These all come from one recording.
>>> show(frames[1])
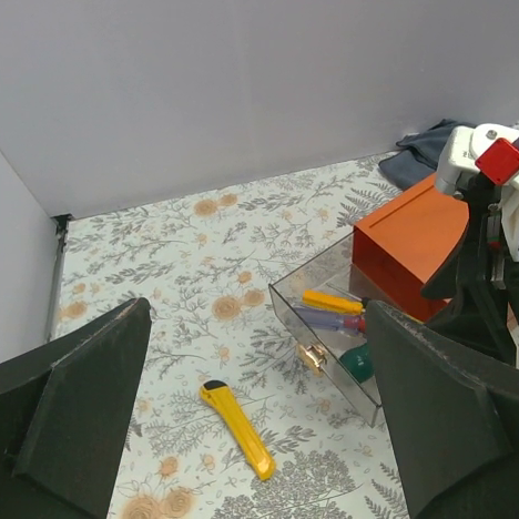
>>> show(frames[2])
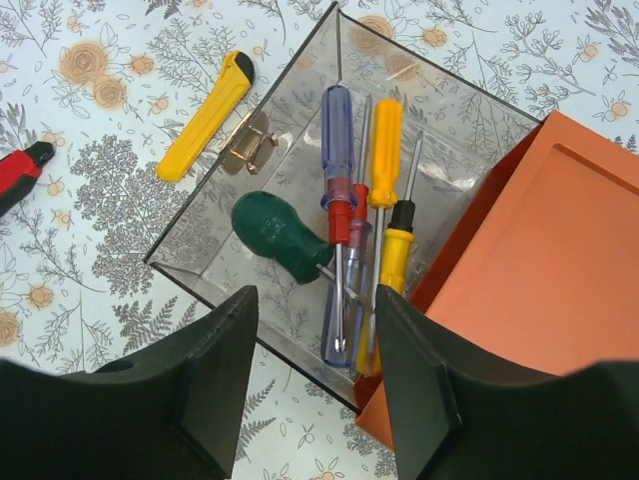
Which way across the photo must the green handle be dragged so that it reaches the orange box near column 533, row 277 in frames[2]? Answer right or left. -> right
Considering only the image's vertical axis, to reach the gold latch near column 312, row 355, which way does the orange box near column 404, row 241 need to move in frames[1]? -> down
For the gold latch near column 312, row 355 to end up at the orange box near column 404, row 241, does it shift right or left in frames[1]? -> right
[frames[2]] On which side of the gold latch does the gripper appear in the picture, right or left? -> right
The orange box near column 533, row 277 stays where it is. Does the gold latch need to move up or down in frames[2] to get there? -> down
